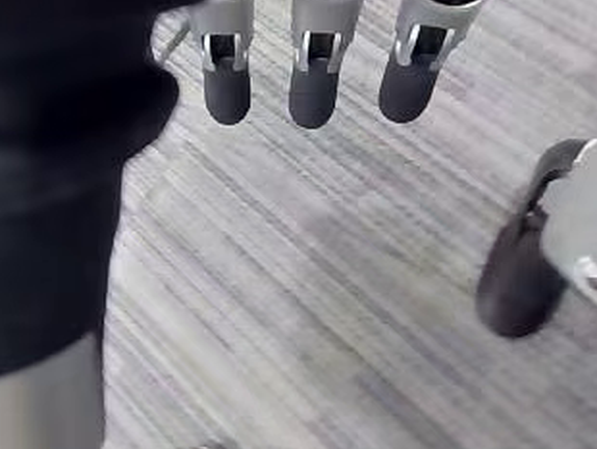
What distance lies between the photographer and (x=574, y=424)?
54.7 cm

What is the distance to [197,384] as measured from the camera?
62.2cm

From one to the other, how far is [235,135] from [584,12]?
351 mm

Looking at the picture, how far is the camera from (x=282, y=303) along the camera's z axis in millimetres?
610

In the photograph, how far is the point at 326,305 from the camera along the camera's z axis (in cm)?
60.0

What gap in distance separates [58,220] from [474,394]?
1.847 ft

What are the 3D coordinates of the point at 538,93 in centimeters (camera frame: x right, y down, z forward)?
(22.0, -12.3, 57.9)

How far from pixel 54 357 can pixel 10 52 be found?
33 mm

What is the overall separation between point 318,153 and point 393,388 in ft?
0.81

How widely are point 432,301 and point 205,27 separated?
465 millimetres

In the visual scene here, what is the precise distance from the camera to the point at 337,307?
59.7 centimetres

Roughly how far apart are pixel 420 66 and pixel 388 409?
1.545 feet

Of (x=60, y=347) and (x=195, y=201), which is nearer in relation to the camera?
(x=60, y=347)

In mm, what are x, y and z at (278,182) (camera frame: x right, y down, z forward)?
(-23, -46, 624)

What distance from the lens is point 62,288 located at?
2.32 inches

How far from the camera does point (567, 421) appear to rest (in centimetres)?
54.8

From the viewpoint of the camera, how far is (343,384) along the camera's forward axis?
58.9 centimetres

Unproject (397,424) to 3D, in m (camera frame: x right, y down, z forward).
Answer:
(0.092, 0.191, 0.576)

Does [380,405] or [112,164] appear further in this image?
[380,405]

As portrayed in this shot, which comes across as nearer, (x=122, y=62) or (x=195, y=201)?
(x=122, y=62)

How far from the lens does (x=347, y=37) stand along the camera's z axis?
160mm
